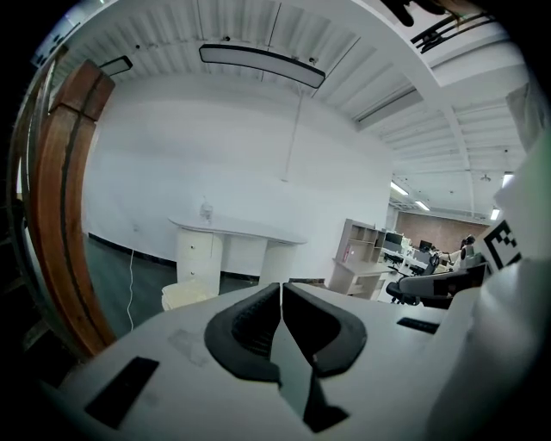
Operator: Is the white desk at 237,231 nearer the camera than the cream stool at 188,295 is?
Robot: No.
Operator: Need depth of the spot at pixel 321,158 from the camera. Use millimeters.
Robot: About 1531mm.
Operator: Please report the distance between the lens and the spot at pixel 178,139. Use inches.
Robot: About 44.2in.
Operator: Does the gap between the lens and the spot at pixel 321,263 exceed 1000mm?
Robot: Yes.
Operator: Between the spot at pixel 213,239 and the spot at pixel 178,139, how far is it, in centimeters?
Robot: About 125.4cm.
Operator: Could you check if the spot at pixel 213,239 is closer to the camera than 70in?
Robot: Yes.
